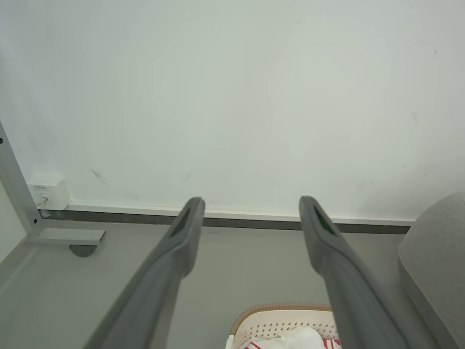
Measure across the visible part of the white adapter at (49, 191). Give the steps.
True size ≈ 10.6 cm
Edges: (43, 177), (57, 210)
Apparent size = sqrt((57 - 43)^2 + (210 - 177)^2) = 36 px
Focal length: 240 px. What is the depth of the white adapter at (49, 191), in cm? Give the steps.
Depth = focal length * true size / apparent size = 240 * 10.6 / 36 = 70.7 cm
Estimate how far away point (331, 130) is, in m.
0.670
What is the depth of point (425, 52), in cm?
57.3
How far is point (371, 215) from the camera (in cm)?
84.7
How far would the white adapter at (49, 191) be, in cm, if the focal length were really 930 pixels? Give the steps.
Depth = focal length * true size / apparent size = 930 * 10.6 / 36 = 273.8 cm
